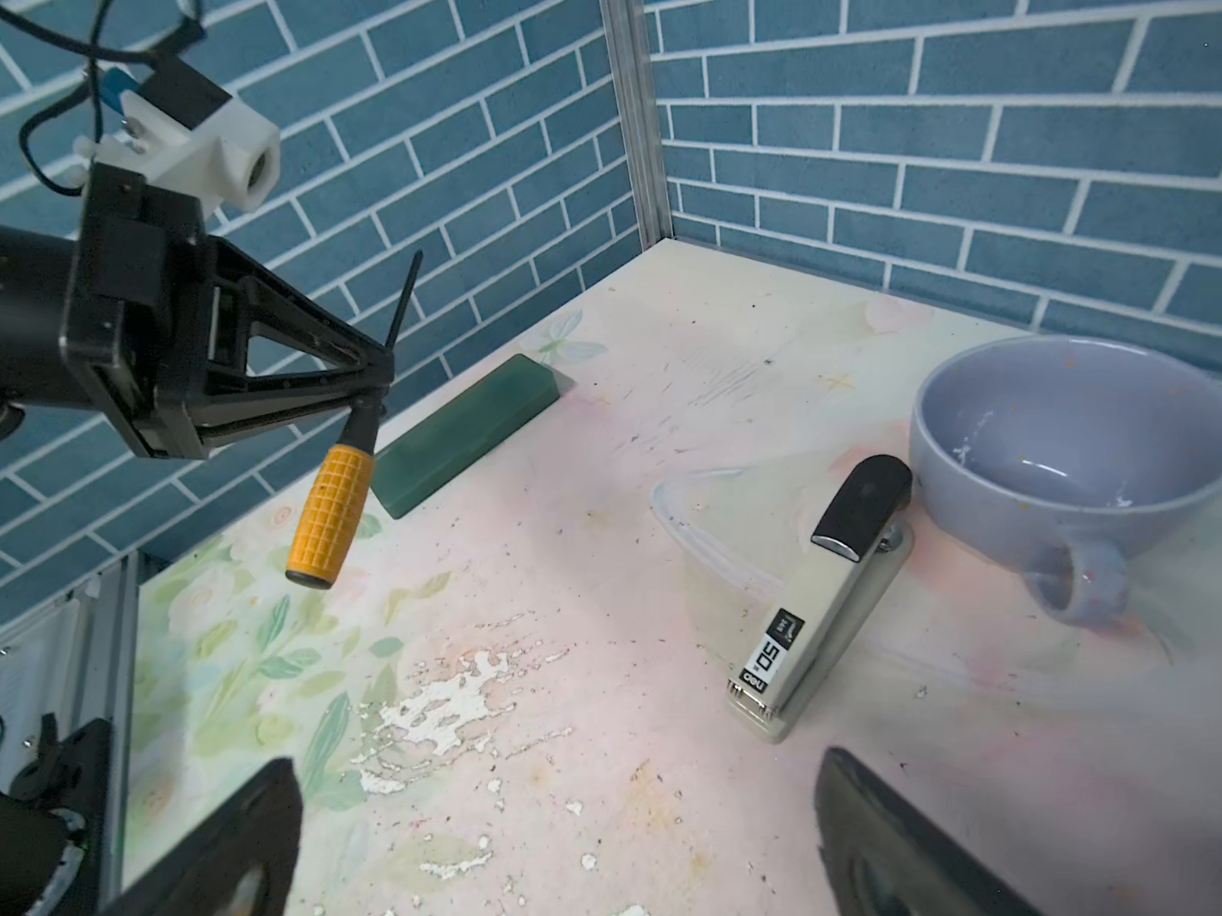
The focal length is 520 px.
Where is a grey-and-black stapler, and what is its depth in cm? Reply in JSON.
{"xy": [830, 590], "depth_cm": 25.9}
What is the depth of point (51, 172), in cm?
40.3
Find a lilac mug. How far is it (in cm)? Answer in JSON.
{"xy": [1068, 446], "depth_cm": 28.9}
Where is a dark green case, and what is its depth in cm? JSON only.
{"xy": [470, 431], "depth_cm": 48.7}
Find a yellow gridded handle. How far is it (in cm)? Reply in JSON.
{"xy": [328, 512], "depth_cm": 20.1}
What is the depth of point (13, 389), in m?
0.174
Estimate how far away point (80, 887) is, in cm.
31.7
